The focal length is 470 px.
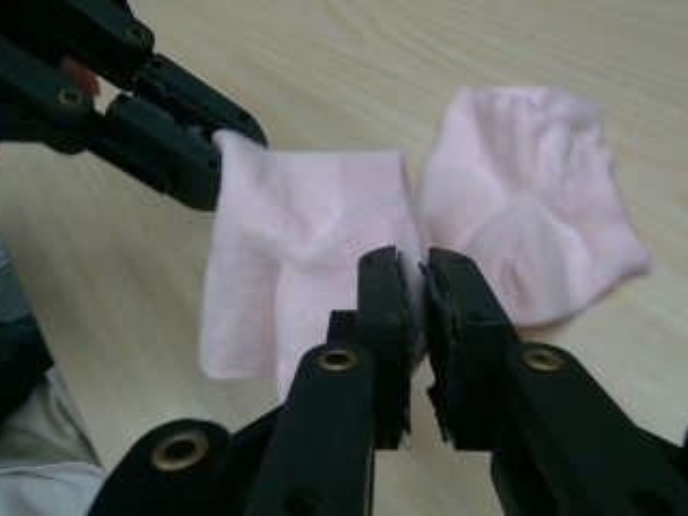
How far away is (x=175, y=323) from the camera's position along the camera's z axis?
0.214m

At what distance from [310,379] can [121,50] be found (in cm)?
12.7

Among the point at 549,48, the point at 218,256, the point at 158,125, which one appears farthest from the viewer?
the point at 549,48

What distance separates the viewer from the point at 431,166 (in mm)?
216

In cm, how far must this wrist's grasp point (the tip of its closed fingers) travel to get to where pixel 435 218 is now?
9.2

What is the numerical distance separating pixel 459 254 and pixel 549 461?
5.3cm

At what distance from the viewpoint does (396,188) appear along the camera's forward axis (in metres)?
0.116

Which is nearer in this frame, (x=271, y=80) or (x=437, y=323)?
(x=437, y=323)

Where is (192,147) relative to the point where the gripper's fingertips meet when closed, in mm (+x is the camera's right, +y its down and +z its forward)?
(-58, -38, 22)

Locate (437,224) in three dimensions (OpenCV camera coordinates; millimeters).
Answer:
(40, -14, 197)

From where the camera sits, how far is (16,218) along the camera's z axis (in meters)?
0.281

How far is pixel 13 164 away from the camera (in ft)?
1.018

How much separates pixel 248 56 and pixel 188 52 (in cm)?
5.2

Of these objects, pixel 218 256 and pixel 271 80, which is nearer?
pixel 218 256

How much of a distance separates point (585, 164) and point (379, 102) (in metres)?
0.117

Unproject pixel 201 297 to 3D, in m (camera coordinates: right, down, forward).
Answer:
(-0.065, 0.018, 0.218)

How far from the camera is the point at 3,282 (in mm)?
999

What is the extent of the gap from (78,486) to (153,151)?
18.0cm

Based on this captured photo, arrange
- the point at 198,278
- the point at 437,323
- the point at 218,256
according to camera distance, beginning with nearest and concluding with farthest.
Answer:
the point at 437,323 < the point at 218,256 < the point at 198,278

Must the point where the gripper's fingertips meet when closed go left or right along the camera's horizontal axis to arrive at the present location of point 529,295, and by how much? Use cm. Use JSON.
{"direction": "right", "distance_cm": 5.3}

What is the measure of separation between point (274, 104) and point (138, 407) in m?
0.180

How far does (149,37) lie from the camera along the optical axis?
0.145m

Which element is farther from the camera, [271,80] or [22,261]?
[271,80]

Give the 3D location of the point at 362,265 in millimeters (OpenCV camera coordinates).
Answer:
(4, 2, 93)

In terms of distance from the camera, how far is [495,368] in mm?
73

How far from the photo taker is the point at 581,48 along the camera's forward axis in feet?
0.804

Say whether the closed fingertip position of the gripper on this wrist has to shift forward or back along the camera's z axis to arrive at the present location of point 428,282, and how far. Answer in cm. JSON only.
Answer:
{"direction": "back", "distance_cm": 1.8}
